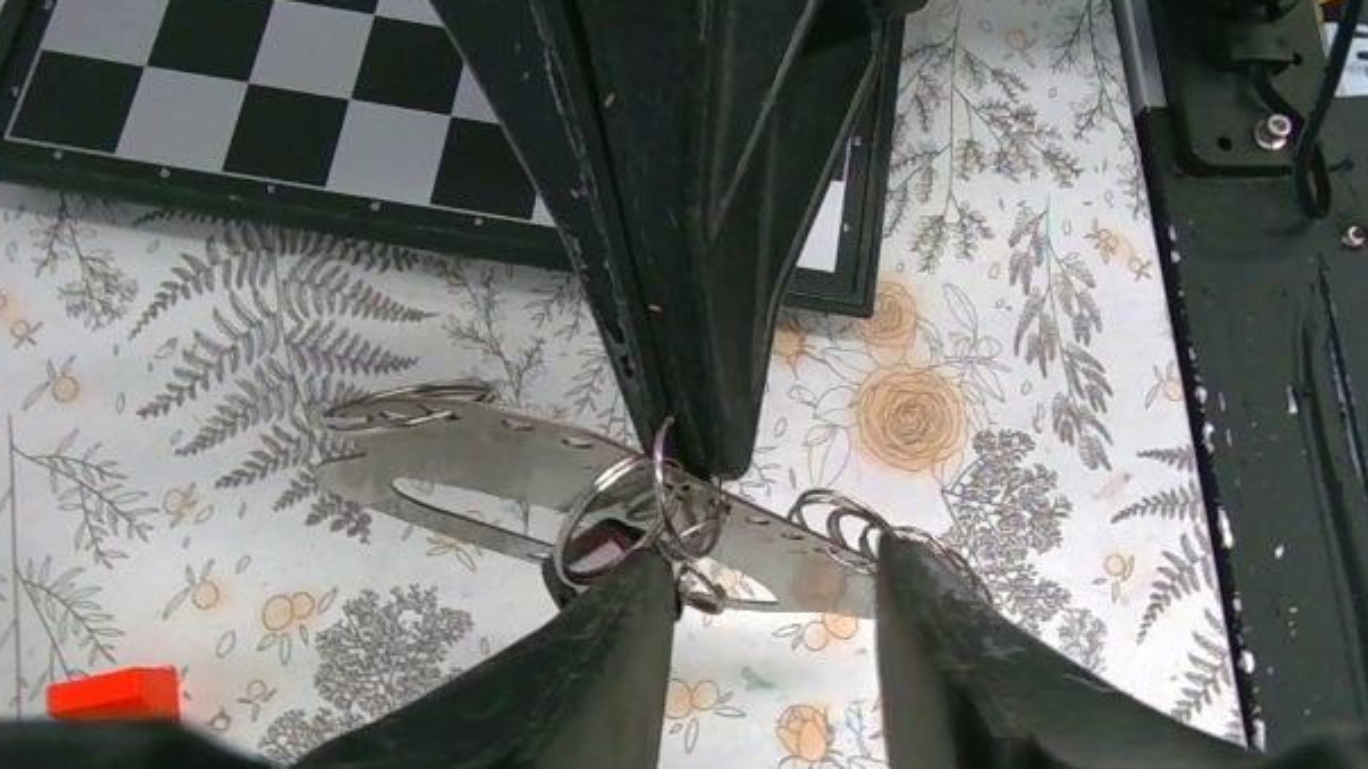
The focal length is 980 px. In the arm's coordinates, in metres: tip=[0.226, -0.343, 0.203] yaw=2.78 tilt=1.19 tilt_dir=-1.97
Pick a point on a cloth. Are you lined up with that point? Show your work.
Cloth: at (91, 361)
Where the gripper would land, going straight down: (734, 665)
Gap right in the picture ≈ -0.223 m
Gap up in the picture ≈ 0.098 m
Picture right, in the arm's axes = (cos(yaw), sin(yaw)) = (cos(2.78), sin(2.78)) = (-0.935, 0.354)
Picture up, in the arm's axes = (-sin(yaw), cos(yaw)) = (-0.354, -0.935)
Move = gap right * picture right + gap up * picture up = -0.223 * (-0.935, 0.354) + 0.098 * (-0.354, -0.935) = (0.174, -0.171) m
Target = tip + move = (0.226, -0.343) + (0.174, -0.171) = (0.400, -0.514) m
Distance to move = sqrt(0.174^2 + (-0.171)^2) = 0.244 m
Lined up (within 0.02 m)? 0.244 >= 0.02, so no
